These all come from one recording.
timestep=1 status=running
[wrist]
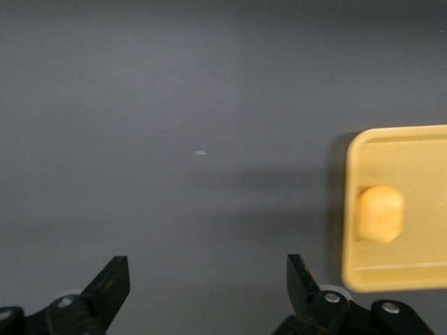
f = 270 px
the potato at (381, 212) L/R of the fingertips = right
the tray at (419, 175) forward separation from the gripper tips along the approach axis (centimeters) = 26.5
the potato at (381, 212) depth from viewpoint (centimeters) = 38.3
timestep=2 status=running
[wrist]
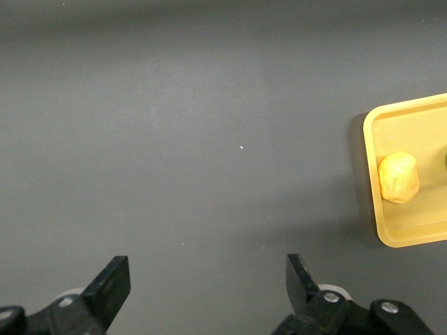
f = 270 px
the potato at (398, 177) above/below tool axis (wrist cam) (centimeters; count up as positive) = 2.4
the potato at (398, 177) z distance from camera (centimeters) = 46.0
